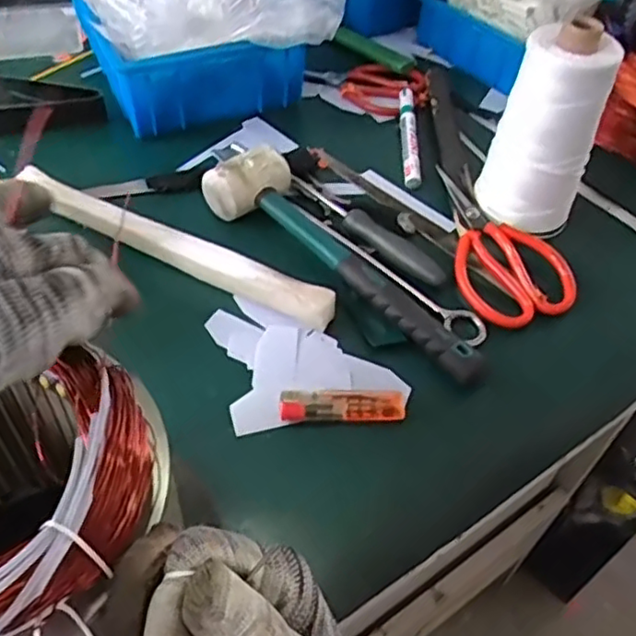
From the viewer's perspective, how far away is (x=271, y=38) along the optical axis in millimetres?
605

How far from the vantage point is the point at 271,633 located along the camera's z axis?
8.32 inches

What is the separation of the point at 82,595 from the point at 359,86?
60.5 cm

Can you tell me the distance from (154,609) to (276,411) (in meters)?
0.242

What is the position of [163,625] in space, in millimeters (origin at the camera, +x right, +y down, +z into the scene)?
(-49, 97, 207)

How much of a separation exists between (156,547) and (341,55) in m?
0.666

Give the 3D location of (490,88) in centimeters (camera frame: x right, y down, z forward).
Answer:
(18.4, -24.4, 69.6)

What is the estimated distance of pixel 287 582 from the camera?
23.5 cm

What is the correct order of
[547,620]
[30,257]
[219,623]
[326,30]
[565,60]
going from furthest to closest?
[547,620] > [326,30] > [565,60] > [30,257] > [219,623]

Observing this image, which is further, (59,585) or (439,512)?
(439,512)

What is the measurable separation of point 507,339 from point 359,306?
0.413 ft

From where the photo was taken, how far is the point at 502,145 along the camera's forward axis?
0.557 meters

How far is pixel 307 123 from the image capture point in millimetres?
698

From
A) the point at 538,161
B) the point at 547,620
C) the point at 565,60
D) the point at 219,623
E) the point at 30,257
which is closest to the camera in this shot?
the point at 219,623

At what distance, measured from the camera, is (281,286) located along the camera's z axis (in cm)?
49.7

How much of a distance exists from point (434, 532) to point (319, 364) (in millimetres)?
254

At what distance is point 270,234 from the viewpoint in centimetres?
56.6

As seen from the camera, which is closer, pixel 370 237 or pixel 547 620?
pixel 370 237

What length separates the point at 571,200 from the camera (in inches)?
22.37

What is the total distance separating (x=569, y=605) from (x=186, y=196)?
0.937m

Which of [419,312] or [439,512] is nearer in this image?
[419,312]

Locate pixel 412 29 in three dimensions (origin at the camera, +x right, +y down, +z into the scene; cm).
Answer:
(11.4, -34.7, 78.9)

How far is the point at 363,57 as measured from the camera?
0.752 metres
